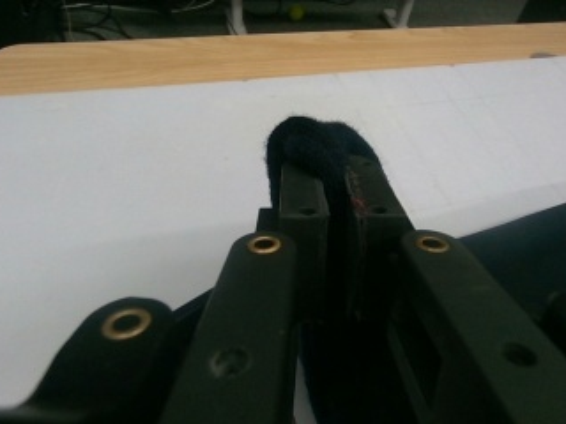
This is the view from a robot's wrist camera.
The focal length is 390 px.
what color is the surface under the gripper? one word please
white
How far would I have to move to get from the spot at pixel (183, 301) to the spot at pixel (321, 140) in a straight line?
13.2 cm
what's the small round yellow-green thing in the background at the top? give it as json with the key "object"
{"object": "ball"}
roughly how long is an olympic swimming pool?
an olympic swimming pool is 50 meters long.
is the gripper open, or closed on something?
closed on something
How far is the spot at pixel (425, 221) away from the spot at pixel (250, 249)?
19.5 cm
